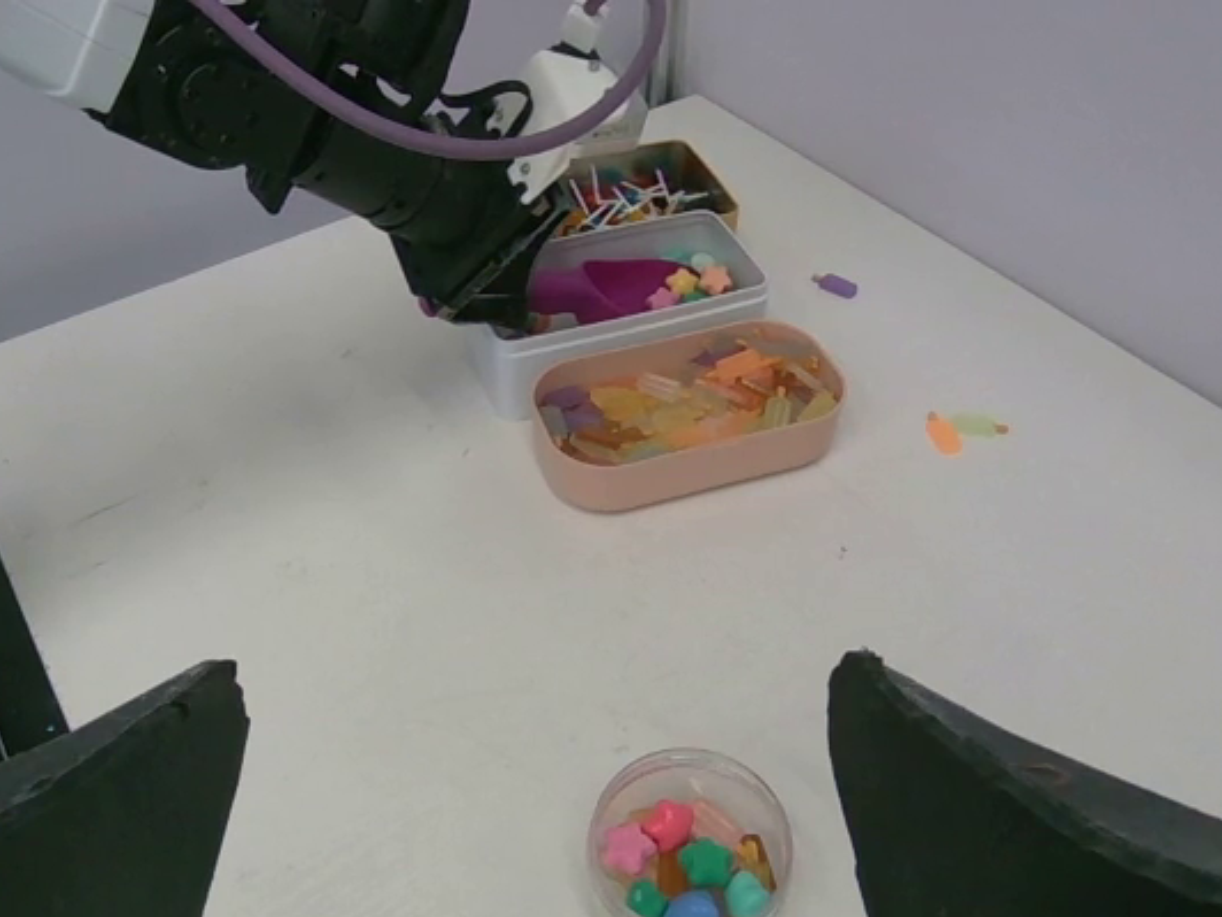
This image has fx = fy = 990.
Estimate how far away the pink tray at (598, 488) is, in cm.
61.8
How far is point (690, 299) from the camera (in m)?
0.69
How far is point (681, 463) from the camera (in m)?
0.57
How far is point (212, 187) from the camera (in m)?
0.79
